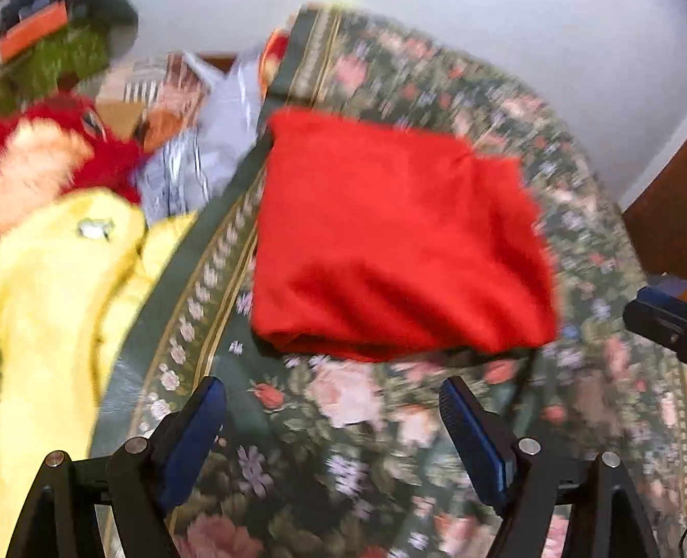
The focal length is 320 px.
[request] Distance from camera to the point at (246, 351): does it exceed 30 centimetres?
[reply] No.
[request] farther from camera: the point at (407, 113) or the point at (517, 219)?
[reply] The point at (407, 113).
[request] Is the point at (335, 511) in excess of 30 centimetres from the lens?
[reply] No.
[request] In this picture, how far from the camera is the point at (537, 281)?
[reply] 21.7 centimetres.
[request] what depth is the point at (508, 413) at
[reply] 20.4 centimetres.
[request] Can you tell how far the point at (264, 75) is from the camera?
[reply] 32.7 centimetres.
